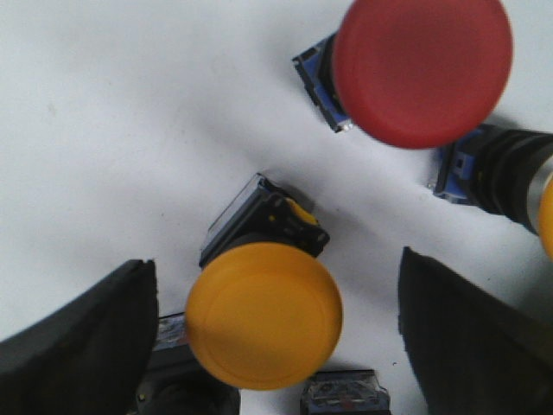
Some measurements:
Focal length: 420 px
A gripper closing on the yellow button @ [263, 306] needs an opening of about 38 millimetres.
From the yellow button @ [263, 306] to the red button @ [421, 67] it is 63 millimetres.
